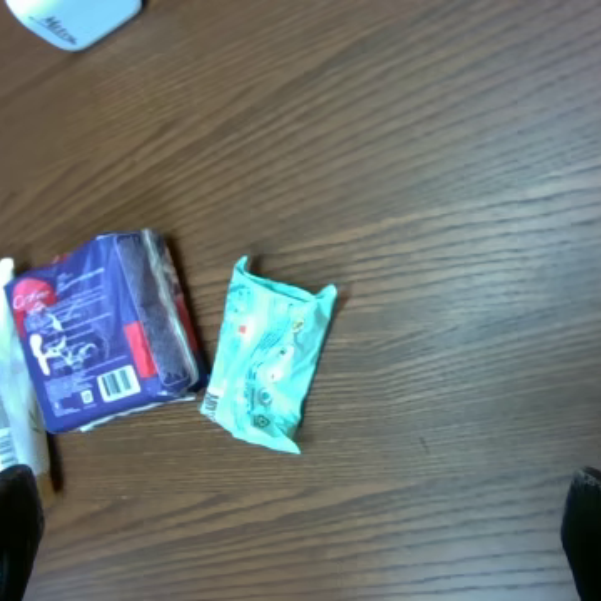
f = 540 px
Question: Name the object, the purple packet at (97, 303) or the teal packet at (276, 319), that is farther from the gripper's fingertips.
Answer: the purple packet

Question: Is the white Pantene tube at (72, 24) located at a straight-line distance of at most 600mm from the gripper's fingertips? (yes/no)
Answer: yes

